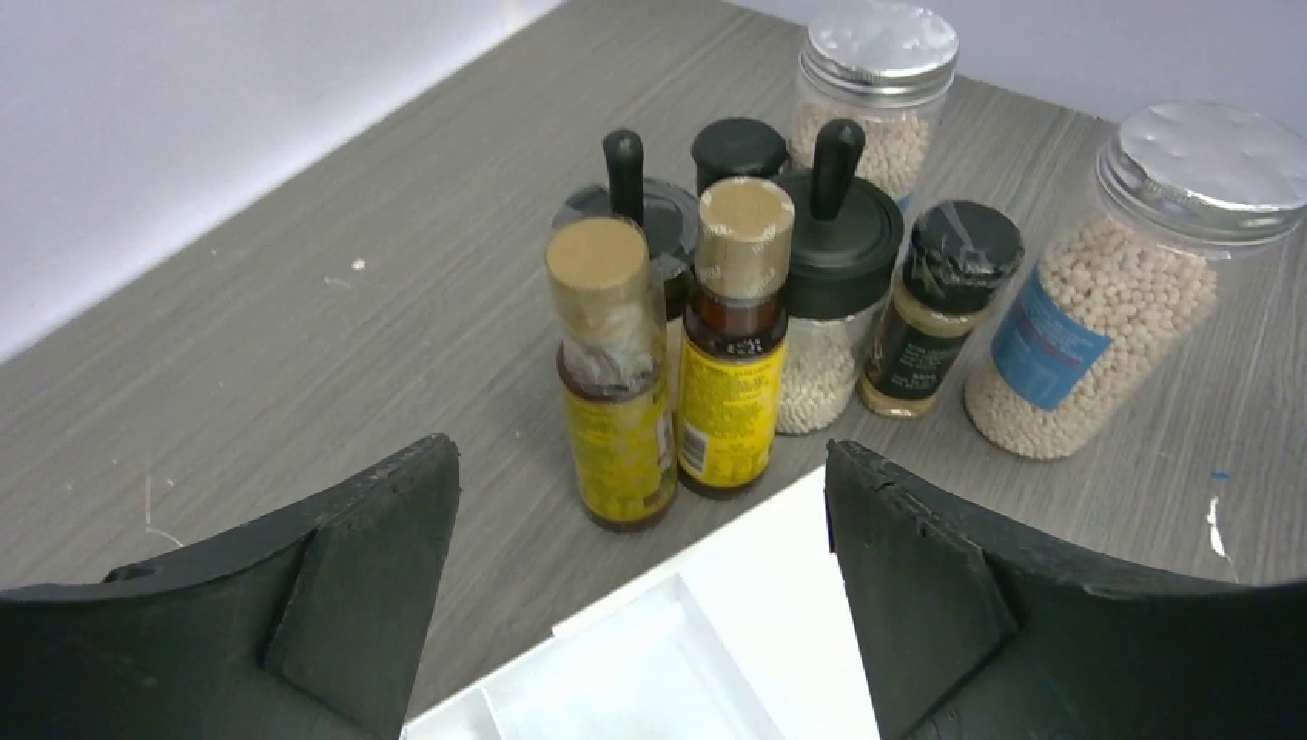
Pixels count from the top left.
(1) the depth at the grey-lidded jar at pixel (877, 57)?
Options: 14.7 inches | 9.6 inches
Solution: 9.6 inches
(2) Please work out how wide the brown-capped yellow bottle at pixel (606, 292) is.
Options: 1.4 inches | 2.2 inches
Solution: 1.4 inches
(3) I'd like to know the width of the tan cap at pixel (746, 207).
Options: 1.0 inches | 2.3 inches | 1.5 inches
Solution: 1.0 inches
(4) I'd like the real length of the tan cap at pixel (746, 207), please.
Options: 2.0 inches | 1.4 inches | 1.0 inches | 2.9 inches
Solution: 1.4 inches
